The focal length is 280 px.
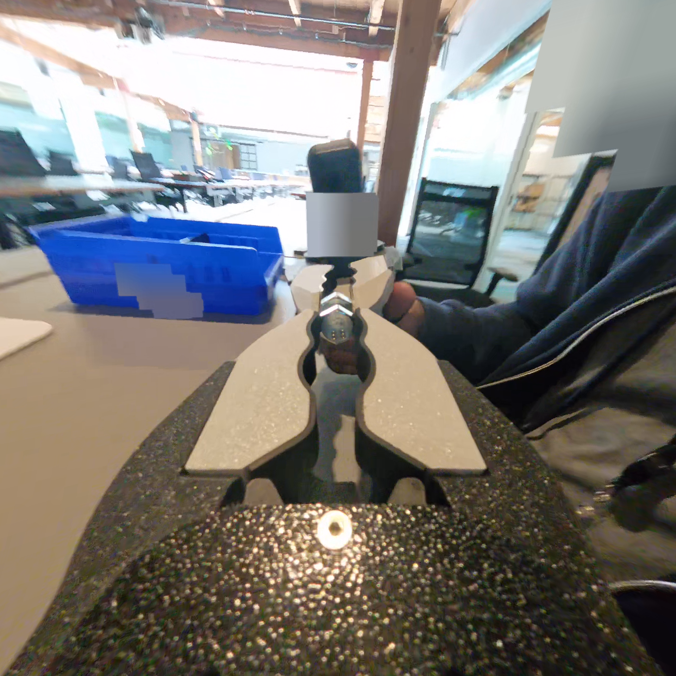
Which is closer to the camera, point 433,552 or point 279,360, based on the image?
point 433,552

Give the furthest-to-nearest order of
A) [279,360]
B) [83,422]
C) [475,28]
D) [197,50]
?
[197,50], [475,28], [83,422], [279,360]

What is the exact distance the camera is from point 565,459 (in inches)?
9.30

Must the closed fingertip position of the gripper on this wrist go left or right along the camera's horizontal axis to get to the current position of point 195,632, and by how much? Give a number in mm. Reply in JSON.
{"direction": "left", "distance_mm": 19}

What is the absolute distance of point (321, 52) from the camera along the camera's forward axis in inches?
188.87

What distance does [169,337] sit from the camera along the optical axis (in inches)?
14.02

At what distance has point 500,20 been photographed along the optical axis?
3063 millimetres

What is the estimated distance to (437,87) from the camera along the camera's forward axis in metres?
4.82

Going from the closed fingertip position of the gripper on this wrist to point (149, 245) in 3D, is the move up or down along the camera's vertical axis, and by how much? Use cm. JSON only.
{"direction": "up", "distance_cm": 10.8}

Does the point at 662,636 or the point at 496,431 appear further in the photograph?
the point at 662,636

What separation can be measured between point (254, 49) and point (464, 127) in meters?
3.88

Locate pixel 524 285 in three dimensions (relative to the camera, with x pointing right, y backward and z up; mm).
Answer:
(253, -385, 72)

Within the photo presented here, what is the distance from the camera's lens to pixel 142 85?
4863 millimetres

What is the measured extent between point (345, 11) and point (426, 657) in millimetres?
6897

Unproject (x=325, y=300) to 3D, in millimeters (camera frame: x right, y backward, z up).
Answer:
(-7, -153, 20)

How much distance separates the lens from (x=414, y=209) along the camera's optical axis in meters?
1.59

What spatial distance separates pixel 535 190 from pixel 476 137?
102.8cm

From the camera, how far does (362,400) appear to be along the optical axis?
8.0cm

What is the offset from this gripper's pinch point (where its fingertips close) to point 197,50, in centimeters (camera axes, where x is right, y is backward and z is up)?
(-238.6, -468.2, 487.2)

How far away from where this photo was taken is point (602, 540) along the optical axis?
0.19 m

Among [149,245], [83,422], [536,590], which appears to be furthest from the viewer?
[149,245]

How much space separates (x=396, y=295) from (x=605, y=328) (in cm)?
17.7

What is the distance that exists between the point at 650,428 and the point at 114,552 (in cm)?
30.0

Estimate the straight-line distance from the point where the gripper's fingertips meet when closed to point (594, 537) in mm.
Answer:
239

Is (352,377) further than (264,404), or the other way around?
(352,377)

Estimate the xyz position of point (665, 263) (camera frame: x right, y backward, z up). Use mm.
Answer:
(250, -216, 56)

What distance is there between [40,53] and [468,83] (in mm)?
6518
